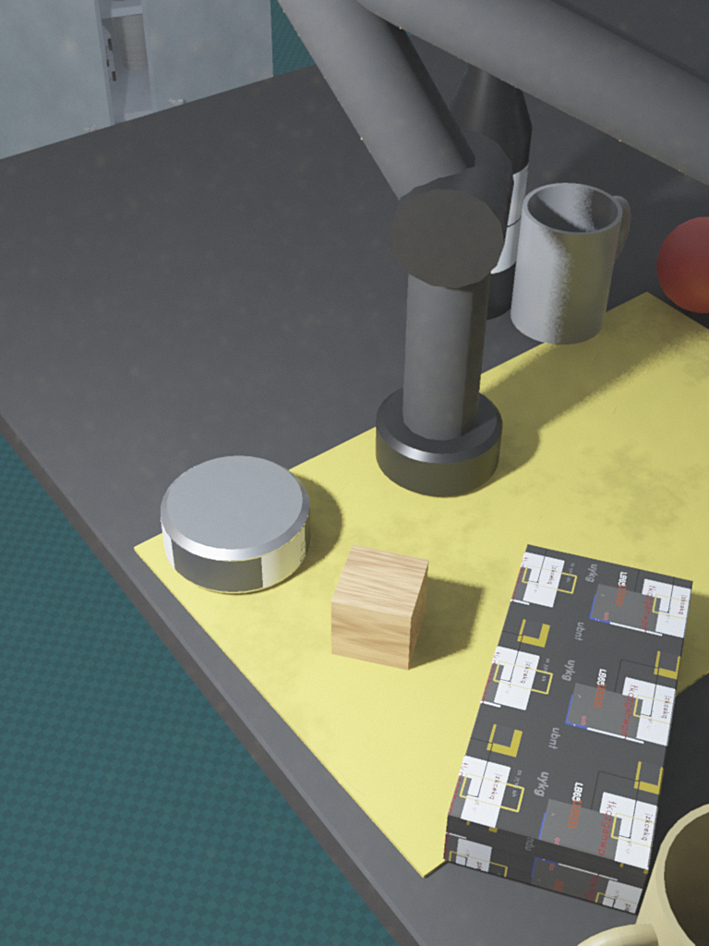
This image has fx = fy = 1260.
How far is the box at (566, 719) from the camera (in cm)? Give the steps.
Real size ~ 8.9 cm
Endpoints: (482, 696), (667, 748)
Size in pixels = sqrt((667 - 482)**2 + (748 - 696)**2) = 192 px
Distance from the camera = focal length * real size / size in pixels = 1260 * 8.9 / 192 = 58.4 cm
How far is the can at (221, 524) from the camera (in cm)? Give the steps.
Real size ~ 8.3 cm
Endpoints: (162, 524), (309, 524)
Size in pixels = 309 - 162 = 147 px
Distance from the camera = focal length * real size / size in pixels = 1260 * 8.3 / 147 = 71.1 cm
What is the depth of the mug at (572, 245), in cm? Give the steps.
Real size ~ 11.1 cm
Endpoints: (562, 344), (579, 184)
Size in pixels = sqrt((579 - 562)**2 + (344 - 184)**2) = 161 px
Distance from the camera = focal length * real size / size in pixels = 1260 * 11.1 / 161 = 86.9 cm
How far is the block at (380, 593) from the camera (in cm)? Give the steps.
Real size ~ 5.9 cm
Endpoints: (366, 660), (389, 553)
Size in pixels = sqrt((389 - 366)**2 + (660 - 553)**2) = 109 px
Distance from the camera = focal length * real size / size in pixels = 1260 * 5.9 / 109 = 68.2 cm
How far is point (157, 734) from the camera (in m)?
1.78
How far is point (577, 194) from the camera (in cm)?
87.6
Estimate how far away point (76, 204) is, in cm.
102.5
